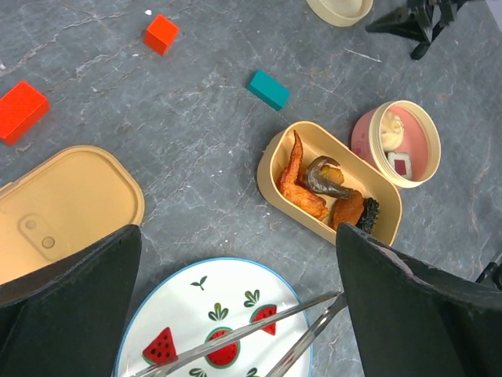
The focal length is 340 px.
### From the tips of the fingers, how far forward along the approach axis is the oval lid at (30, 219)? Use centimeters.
8.8 centimeters ahead.

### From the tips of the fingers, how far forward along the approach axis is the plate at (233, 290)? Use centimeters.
6.5 centimeters ahead.

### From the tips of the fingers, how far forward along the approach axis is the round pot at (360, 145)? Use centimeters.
24.0 centimeters ahead.

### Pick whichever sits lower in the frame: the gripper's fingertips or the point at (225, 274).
The point at (225, 274) is lower in the frame.

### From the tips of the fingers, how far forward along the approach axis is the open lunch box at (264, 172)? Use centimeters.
16.8 centimeters ahead.

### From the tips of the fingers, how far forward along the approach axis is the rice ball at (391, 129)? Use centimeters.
26.2 centimeters ahead.

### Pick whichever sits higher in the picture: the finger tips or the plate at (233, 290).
In the picture, the finger tips appear higher than the plate at (233, 290).

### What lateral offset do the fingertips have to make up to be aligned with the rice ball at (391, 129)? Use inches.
Close to 8.0 inches right.

